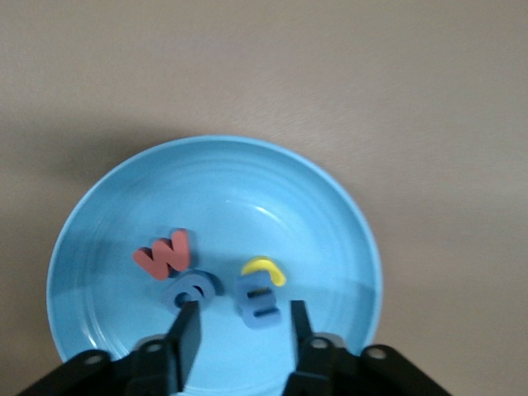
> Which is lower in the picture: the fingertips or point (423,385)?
point (423,385)
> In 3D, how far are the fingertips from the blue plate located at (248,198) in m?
0.070
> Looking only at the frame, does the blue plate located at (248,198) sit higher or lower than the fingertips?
higher
